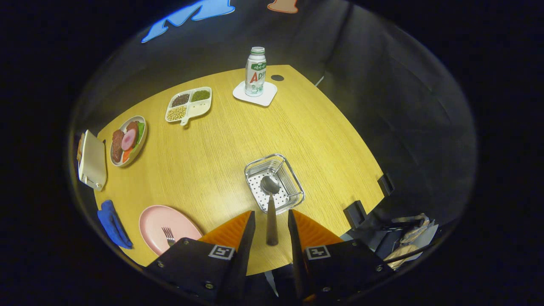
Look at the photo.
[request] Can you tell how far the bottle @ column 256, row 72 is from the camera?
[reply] roughly 13.1 inches
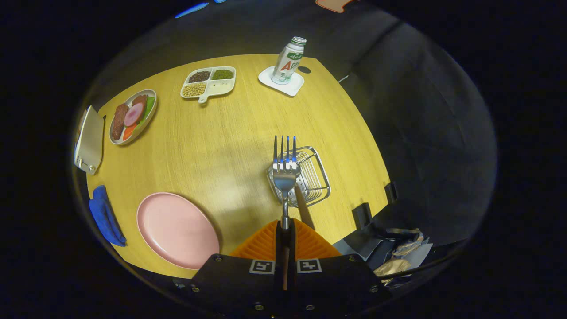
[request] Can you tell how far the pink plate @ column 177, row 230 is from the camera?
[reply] roughly 8.1 inches
